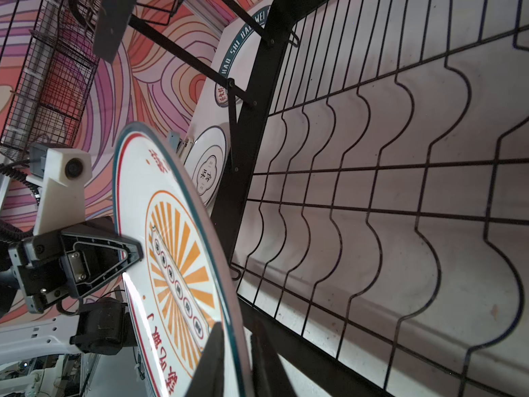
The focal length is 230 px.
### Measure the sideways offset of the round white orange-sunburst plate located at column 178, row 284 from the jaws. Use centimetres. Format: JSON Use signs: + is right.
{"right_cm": -3.5}

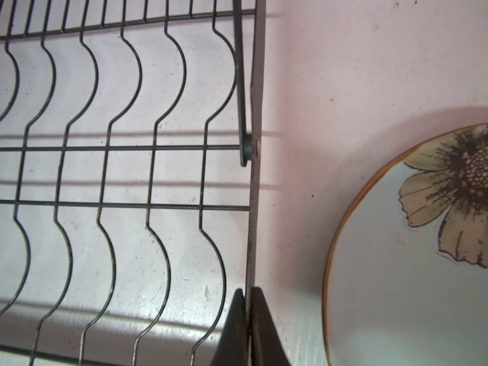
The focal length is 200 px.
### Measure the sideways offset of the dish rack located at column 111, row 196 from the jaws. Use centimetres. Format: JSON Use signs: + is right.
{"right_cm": -9.2}

